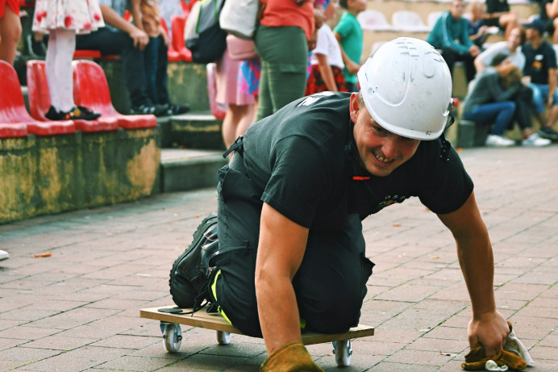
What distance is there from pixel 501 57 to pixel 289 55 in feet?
25.1

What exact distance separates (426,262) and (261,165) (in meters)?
2.45

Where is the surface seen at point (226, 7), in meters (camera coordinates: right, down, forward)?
(-0.36, -1.23, 6.73)

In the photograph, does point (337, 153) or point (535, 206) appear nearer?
point (337, 153)

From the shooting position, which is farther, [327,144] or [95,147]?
[95,147]

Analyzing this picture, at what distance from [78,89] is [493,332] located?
5.23 meters

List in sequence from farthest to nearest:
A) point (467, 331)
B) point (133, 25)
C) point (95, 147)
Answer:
point (133, 25) > point (95, 147) > point (467, 331)

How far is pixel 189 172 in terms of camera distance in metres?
8.61

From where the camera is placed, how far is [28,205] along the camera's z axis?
22.7ft

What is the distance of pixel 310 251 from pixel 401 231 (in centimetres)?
329

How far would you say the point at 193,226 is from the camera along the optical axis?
6633 millimetres

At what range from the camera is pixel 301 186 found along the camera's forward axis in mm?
2943

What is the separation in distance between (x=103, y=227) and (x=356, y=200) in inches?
147

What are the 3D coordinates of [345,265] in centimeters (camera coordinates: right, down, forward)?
(23, 28, 344)

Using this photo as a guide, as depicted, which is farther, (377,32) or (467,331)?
(377,32)

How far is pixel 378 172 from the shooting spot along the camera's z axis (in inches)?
117

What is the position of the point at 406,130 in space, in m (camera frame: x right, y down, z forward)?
(0.36, -0.16, 2.83)

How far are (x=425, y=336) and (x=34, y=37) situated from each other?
20.3 ft

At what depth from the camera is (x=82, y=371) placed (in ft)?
11.4

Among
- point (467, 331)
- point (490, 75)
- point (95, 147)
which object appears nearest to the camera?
point (467, 331)

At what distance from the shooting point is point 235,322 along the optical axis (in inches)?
135

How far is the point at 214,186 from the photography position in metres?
8.87

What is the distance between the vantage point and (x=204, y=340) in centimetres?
398
